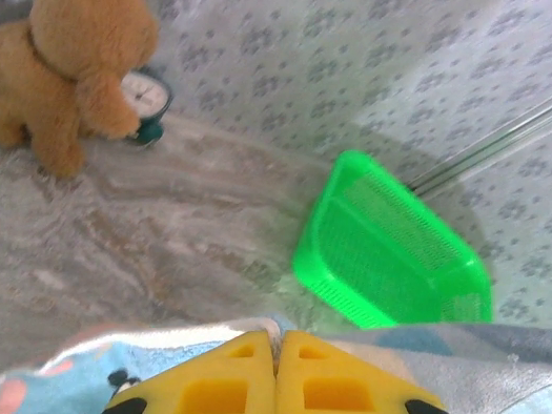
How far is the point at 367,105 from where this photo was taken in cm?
69.3

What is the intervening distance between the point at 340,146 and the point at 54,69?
0.521 meters

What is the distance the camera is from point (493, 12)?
21.65 inches

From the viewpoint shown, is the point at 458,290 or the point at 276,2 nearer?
the point at 276,2

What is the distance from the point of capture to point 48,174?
0.475 meters

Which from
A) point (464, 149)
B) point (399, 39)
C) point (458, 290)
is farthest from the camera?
point (464, 149)

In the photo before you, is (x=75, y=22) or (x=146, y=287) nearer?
(x=75, y=22)

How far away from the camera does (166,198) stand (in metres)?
0.554

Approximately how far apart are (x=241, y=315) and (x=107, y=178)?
24.6cm

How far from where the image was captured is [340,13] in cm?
52.4

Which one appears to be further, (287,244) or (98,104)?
(287,244)

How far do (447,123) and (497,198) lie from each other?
19.1 cm

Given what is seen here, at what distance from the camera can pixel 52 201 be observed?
463 millimetres

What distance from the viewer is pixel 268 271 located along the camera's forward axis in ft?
1.960

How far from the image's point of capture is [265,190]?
26.25 inches

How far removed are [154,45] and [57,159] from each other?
0.549 feet

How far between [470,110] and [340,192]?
0.911ft

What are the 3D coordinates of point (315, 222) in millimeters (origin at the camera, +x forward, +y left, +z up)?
(556, -53, -20)

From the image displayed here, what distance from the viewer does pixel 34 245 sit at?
17.06 inches

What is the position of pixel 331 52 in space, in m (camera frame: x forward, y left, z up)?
(0.579, -0.078, 0.219)

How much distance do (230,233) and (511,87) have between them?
53.2 centimetres

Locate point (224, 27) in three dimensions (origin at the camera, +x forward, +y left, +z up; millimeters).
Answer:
(521, 66, 229)

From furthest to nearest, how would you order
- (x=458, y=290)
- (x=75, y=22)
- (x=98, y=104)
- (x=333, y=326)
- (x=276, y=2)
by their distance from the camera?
1. (x=458, y=290)
2. (x=333, y=326)
3. (x=276, y=2)
4. (x=98, y=104)
5. (x=75, y=22)
